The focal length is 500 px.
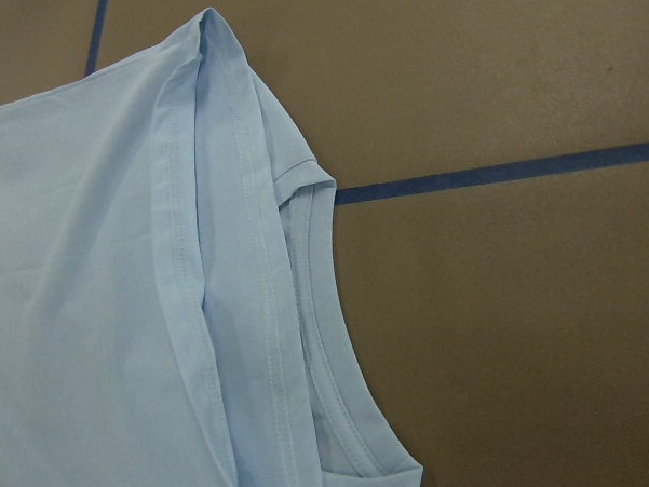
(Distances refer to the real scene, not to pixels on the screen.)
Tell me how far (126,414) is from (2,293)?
14.5cm

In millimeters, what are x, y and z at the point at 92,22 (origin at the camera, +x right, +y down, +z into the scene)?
(-202, -193, 430)

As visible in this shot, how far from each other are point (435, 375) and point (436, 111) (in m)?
0.151

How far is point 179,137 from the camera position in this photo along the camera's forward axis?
350 mm

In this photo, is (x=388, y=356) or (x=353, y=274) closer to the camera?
(x=388, y=356)

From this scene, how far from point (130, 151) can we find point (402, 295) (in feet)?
0.750

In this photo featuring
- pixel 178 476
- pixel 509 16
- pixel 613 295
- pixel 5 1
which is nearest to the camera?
pixel 613 295

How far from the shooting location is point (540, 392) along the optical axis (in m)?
0.230

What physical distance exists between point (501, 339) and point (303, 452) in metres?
0.113

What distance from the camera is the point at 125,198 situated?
0.349m

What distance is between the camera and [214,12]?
1.169 feet

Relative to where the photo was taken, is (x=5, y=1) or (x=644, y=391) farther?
(x=5, y=1)

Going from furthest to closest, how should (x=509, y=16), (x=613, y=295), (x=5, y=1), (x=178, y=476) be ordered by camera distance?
1. (x=5, y=1)
2. (x=509, y=16)
3. (x=178, y=476)
4. (x=613, y=295)

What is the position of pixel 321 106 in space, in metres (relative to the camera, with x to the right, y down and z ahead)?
(-0.002, -0.089, 0.322)

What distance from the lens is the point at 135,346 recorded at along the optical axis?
30.4 cm

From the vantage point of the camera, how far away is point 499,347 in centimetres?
24.2

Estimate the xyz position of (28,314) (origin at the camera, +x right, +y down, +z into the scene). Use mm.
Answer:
(-202, 49, 338)

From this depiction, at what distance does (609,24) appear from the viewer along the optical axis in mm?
278

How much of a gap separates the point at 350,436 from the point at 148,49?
325mm

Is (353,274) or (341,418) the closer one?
(341,418)

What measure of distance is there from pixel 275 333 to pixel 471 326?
104 mm

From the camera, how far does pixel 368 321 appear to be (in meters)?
0.266

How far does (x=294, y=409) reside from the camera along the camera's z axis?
261 mm
